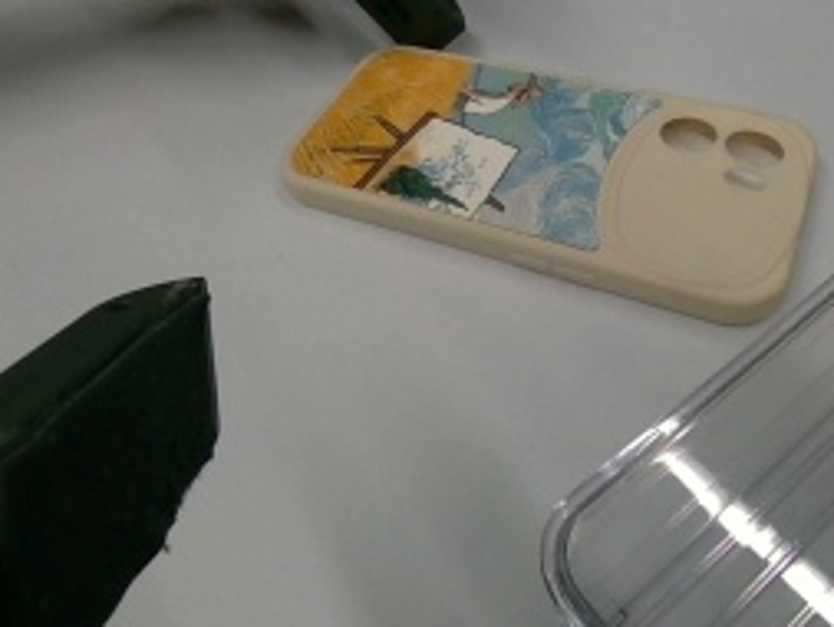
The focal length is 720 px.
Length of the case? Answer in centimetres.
16.5 centimetres
